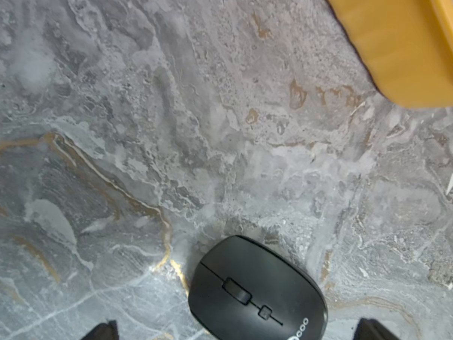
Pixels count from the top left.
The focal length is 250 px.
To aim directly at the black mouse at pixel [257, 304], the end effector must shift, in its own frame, down.
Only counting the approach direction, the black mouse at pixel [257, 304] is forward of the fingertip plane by 4 centimetres.
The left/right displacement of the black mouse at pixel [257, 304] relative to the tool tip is 1 centimetre to the right.
